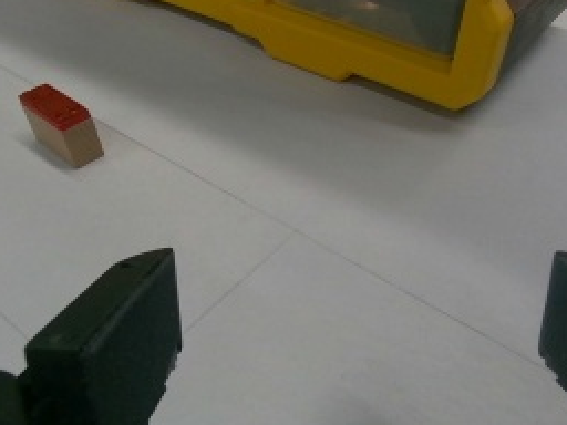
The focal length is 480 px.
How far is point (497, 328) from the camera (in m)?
0.16
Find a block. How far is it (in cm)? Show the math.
Pixel: (56, 116)
Edges: (42, 84), (82, 165)
Span in the image = sqrt((82 - 42)^2 + (165 - 84)^2) = 90 px
Real span ≈ 4.2 cm
Depth = focal length * real span / span in the image = 480 * 4.2 / 90 = 22.4 cm
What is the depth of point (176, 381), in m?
0.15
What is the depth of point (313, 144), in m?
0.23
